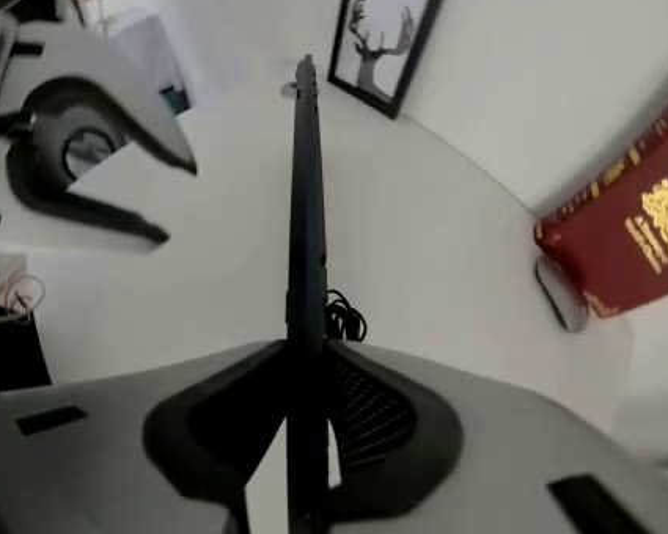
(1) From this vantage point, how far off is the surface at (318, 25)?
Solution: 28.0cm
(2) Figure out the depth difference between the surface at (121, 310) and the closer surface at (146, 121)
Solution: 13.3cm
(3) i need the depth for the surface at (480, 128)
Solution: 27.1cm
